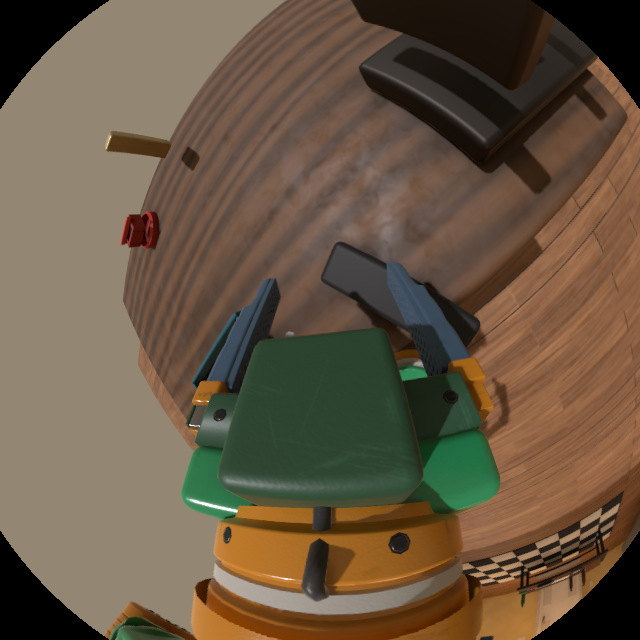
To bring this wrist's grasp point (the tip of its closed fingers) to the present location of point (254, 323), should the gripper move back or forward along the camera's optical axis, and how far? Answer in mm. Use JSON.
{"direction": "back", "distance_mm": 46}

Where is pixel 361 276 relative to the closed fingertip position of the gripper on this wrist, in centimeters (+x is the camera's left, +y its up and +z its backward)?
(-3.7, 1.8, -8.1)

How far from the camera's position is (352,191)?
24.3 centimetres

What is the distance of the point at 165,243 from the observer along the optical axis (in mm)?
436

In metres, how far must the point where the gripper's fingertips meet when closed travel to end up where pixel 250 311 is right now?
0.066

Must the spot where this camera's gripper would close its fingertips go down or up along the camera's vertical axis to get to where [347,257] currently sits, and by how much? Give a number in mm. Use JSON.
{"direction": "up", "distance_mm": 40}

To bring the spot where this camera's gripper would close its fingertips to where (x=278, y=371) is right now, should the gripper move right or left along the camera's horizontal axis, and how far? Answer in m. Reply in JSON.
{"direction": "left", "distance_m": 0.017}

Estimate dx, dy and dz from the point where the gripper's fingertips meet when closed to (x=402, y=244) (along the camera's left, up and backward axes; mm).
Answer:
(-83, 55, -70)

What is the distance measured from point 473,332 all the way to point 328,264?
0.179 metres

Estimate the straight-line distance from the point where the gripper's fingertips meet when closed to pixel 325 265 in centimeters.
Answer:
10.6

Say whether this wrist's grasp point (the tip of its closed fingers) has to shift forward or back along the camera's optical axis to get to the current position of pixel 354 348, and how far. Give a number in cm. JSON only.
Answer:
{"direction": "back", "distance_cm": 12.0}

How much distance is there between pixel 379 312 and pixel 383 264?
0.053 meters

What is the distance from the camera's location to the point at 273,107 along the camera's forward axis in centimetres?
24.6

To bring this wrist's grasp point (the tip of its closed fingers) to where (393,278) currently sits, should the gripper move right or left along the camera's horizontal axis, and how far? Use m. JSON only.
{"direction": "right", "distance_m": 0.038}

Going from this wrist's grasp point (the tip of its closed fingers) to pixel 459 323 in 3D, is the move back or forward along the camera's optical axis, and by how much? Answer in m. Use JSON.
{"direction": "forward", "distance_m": 0.046}

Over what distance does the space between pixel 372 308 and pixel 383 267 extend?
0.047 meters

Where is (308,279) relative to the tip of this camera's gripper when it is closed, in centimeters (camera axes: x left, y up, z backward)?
(2.4, 2.4, -13.3)

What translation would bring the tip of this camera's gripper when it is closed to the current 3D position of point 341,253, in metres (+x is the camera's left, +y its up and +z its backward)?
(-0.015, 0.045, -0.084)

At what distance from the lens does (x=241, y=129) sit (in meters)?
0.279

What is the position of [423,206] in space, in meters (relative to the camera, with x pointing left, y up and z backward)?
(-0.113, 0.124, -0.214)
